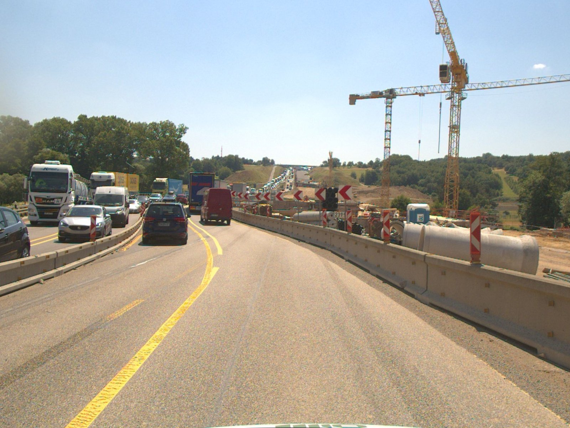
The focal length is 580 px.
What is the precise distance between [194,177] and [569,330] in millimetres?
55276

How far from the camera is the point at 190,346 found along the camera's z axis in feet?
21.4

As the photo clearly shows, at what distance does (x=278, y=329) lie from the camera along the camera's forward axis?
752 centimetres

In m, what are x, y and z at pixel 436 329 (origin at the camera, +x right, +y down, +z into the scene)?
(2.02, 1.46, 7.64)

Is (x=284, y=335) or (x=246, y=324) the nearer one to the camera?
(x=284, y=335)

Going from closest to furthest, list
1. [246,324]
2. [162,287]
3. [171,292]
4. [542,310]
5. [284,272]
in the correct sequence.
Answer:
[542,310] < [246,324] < [171,292] < [162,287] < [284,272]

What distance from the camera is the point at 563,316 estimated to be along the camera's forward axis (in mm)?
6138

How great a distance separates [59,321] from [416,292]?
5981 mm

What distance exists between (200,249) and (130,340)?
14.3 meters

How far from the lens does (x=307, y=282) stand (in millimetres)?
12320

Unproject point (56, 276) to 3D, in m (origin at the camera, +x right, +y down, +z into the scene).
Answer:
(-4.87, 1.27, 12.31)

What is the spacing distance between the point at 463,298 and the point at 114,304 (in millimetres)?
5414

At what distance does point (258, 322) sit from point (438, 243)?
9.19 metres

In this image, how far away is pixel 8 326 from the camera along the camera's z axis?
7.43 metres

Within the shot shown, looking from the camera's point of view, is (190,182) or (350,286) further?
(190,182)

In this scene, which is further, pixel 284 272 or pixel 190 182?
pixel 190 182

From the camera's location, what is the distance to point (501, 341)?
273 inches

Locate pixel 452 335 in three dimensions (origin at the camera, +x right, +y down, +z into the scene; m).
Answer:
(2.14, 1.47, 7.31)

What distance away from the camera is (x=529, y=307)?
6832 millimetres

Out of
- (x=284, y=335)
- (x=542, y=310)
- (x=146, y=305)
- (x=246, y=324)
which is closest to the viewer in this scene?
(x=542, y=310)

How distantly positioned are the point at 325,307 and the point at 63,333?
3.93 metres

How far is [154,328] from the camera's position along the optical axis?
7497 mm

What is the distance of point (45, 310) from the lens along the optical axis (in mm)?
8540
